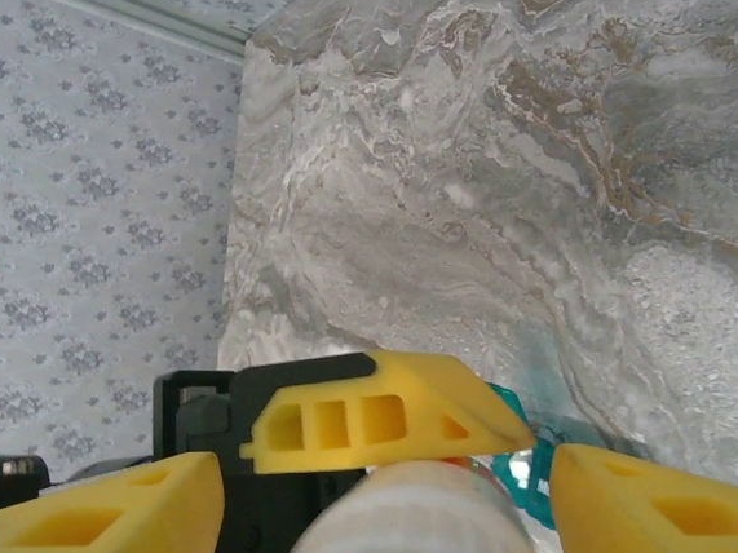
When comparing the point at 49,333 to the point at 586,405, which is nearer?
the point at 586,405

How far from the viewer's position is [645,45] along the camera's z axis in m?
0.268

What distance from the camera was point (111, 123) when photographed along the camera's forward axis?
0.677 meters

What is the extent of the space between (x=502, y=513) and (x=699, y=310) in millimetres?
216

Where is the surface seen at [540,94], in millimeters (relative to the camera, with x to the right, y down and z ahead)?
(110, -116, 319)

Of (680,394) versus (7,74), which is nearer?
(680,394)

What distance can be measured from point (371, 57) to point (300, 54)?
148 millimetres

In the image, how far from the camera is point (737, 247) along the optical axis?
0.746 ft

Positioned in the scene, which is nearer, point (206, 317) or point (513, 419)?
point (513, 419)

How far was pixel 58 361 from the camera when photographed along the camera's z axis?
0.651 m

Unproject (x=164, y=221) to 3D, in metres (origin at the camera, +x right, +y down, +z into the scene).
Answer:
(-0.290, -0.078, 0.722)

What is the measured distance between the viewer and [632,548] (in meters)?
0.064

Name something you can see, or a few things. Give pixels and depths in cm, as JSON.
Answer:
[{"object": "white cap", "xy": [405, 529], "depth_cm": 5.9}]

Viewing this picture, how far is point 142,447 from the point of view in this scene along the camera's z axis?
71.6cm

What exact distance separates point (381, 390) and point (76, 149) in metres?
0.687

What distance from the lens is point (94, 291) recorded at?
2.207ft

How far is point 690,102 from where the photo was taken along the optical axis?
0.813 feet
